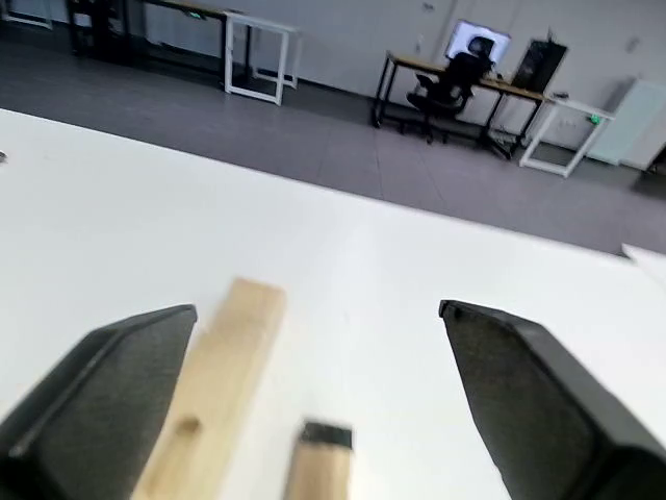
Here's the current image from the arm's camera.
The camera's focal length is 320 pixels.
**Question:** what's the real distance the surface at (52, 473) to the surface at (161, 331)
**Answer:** 0.039 metres

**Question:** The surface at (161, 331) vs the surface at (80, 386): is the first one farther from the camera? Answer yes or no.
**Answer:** yes

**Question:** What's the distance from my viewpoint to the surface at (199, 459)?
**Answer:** 0.113 metres

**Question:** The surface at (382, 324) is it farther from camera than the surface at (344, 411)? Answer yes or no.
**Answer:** yes

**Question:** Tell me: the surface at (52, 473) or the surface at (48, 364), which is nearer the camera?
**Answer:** the surface at (52, 473)

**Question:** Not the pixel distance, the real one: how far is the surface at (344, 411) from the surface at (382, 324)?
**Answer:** 0.072 metres

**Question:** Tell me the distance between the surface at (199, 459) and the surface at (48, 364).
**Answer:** 0.100 metres

